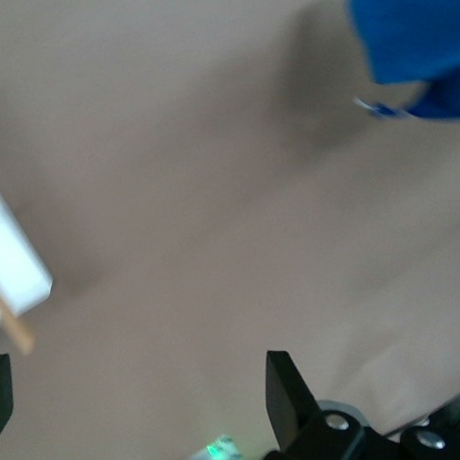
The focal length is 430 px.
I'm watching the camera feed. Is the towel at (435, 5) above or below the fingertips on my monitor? above
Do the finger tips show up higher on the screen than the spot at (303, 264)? no
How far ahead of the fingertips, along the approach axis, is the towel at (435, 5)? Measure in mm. about 224mm
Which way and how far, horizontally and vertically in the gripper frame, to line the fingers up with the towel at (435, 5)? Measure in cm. 24.0cm right / 21.0cm up
